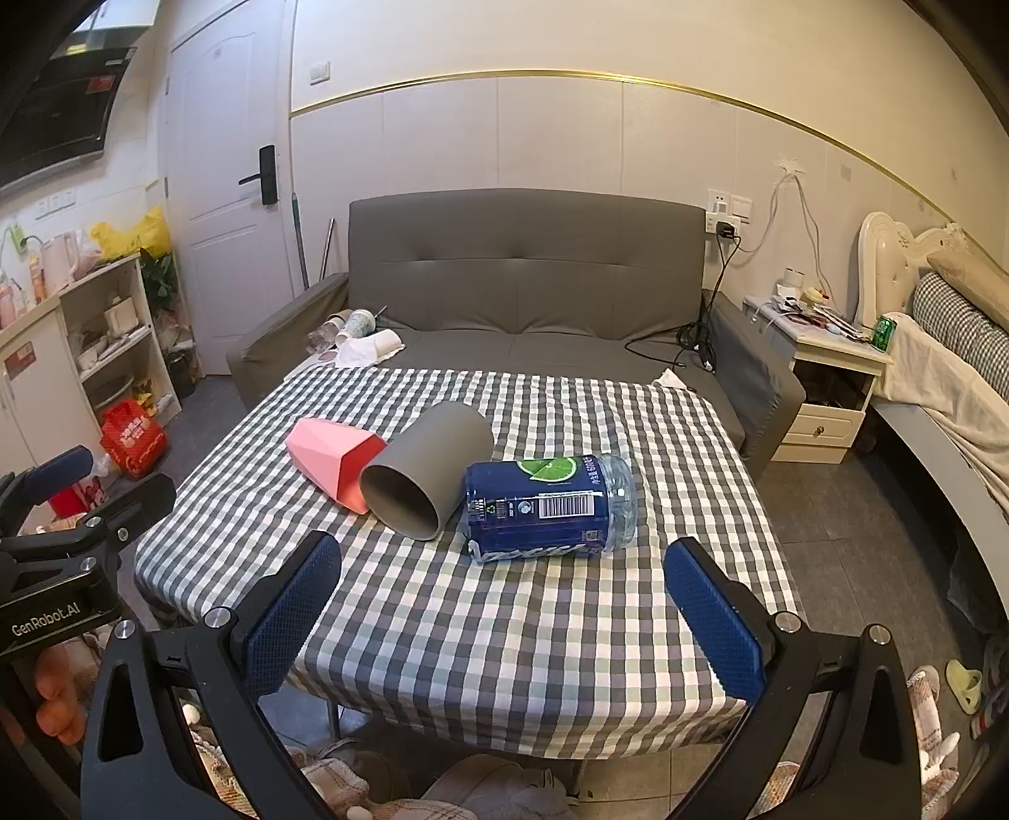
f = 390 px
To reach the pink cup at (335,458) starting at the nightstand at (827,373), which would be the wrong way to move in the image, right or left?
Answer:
Right
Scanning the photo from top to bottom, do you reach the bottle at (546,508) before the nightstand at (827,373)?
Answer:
No
